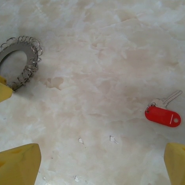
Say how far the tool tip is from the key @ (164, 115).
around 0.151m
